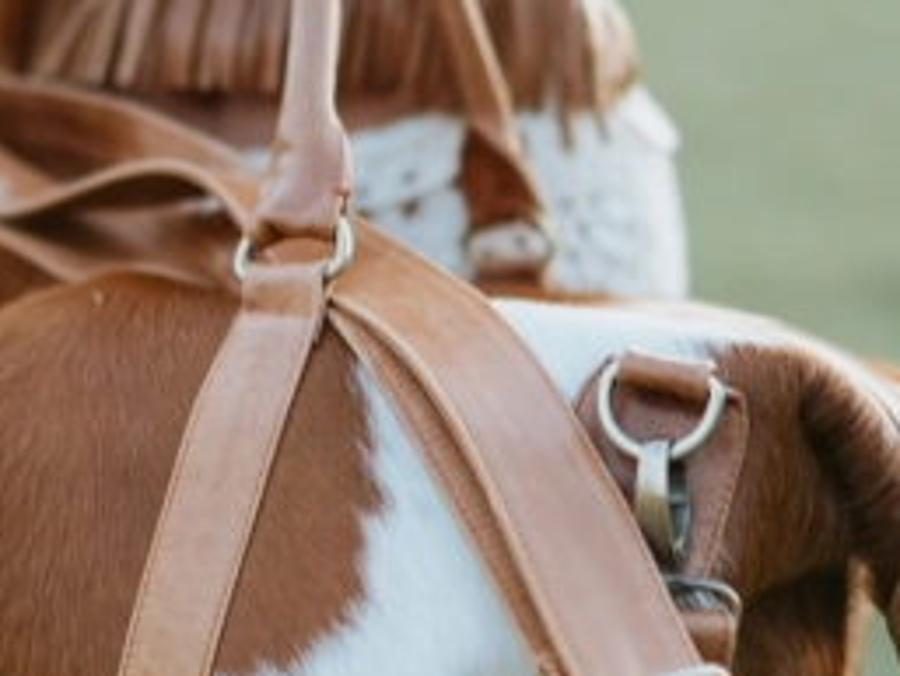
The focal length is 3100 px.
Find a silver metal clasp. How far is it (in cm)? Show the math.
Pixel: (660, 467)
Endpoints: (621, 359), (670, 565)
Span in the image = sqrt((670 - 621)**2 + (565 - 359)**2) = 212 px
Actual span ~ 6.1 cm
Depth = focal length * actual span / span in the image = 3100 * 6.1 / 212 = 89.2 cm
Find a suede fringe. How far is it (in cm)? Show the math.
Pixel: (246, 19)
Endpoints: (36, 5), (632, 40)
Span in the image = sqrt((632 - 36)**2 + (40 - 5)**2) = 597 px
Actual span ~ 21.8 cm
Depth = focal length * actual span / span in the image = 3100 * 21.8 / 597 = 113.2 cm
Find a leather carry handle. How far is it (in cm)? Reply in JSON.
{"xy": [313, 19], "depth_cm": 98.6}
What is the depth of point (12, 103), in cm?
111.5
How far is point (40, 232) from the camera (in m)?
1.070
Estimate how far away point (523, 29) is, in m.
1.129
